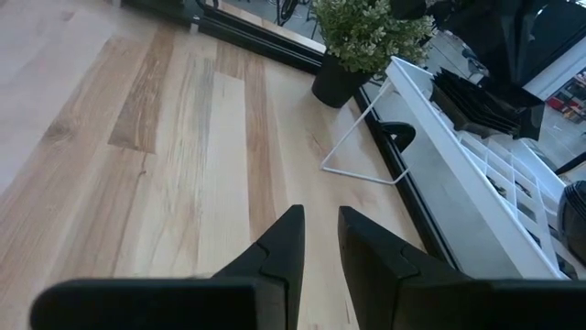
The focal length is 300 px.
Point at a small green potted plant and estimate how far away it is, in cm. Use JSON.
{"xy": [367, 37], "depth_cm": 37.7}
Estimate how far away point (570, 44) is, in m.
3.810
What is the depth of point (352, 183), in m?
0.375
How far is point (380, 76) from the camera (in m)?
0.405
